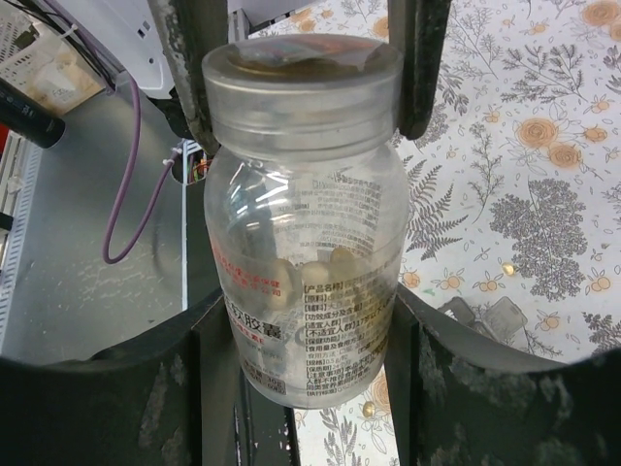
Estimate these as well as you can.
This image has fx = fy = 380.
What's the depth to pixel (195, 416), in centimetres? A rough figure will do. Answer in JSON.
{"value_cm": 9}
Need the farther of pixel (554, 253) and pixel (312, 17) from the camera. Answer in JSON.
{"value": "pixel (312, 17)"}
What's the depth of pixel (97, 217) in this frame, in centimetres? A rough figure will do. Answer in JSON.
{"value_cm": 62}
